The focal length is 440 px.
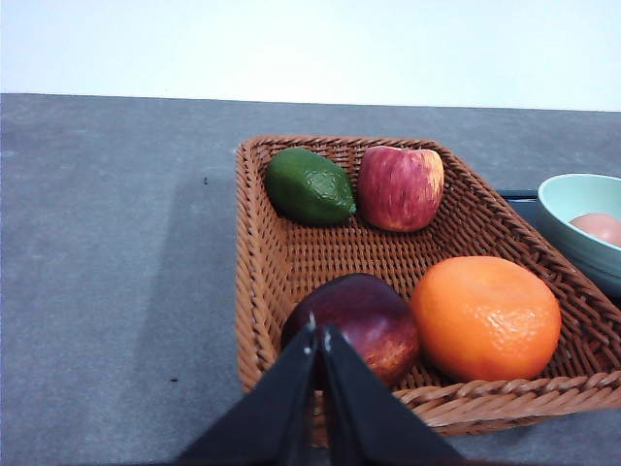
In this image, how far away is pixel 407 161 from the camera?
13.30 inches

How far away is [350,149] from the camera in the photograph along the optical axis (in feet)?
1.358

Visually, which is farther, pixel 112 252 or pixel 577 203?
pixel 577 203

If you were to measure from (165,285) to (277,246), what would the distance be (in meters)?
0.084

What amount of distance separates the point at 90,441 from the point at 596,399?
23.0 cm

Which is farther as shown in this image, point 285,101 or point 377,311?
point 285,101

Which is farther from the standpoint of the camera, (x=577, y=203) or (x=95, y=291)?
(x=577, y=203)

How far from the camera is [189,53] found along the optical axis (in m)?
0.647

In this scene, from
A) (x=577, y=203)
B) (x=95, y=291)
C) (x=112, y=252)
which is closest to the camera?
(x=95, y=291)

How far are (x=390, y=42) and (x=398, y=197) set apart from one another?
43.9 centimetres

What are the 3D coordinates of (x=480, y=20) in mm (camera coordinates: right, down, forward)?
(245, -328, 688)

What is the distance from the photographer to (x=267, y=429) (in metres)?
0.076

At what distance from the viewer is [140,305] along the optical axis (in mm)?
297

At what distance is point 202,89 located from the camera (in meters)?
0.680

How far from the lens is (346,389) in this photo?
0.089m

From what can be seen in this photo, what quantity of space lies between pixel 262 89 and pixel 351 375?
2.164 ft

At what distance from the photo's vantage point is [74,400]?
9.19 inches

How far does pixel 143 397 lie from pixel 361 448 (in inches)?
8.02

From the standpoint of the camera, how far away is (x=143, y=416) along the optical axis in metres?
0.229

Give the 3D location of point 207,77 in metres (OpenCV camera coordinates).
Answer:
(-0.175, -0.235, 0.670)

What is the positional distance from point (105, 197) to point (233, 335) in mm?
220

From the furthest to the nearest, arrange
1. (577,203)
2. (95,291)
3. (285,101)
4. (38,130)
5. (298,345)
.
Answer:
(285,101), (38,130), (577,203), (95,291), (298,345)

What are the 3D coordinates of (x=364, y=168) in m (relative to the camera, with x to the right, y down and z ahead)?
(0.034, -0.052, 0.358)
